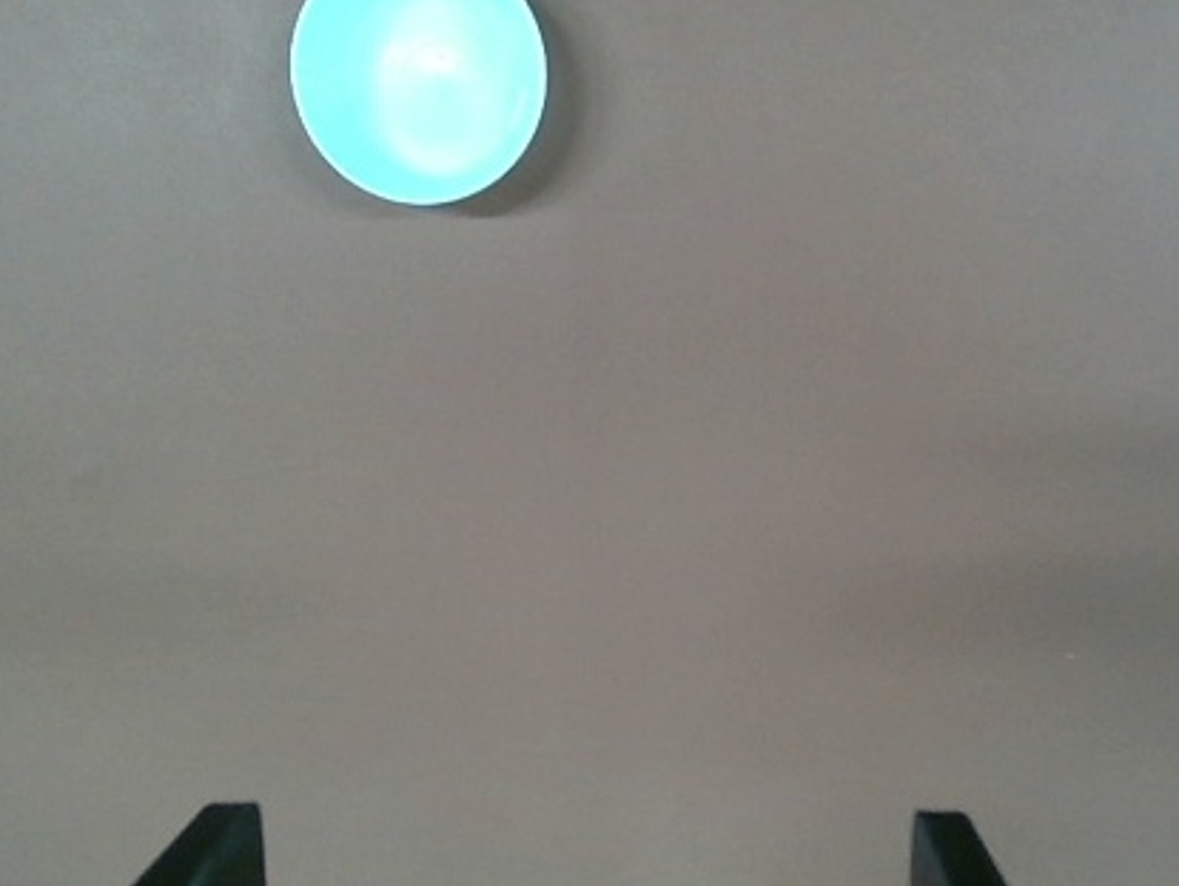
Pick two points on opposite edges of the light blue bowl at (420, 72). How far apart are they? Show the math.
Physical size ≈ 11.9 cm
Edge pixels: (291, 69), (545, 69)
Size in pixels = 545 - 291 = 254 px
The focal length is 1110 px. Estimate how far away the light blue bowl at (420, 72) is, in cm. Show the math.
Distance from the camera = focal length · physical size / size in pixels = 1110 · 11.9 / 254 = 52.0 cm
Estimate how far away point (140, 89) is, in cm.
55.8
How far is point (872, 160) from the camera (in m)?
0.558
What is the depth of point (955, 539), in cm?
60.2
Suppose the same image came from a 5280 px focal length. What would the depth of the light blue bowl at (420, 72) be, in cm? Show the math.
Distance from the camera = focal length · physical size / size in pixels = 5280 · 11.9 / 254 = 247.4 cm
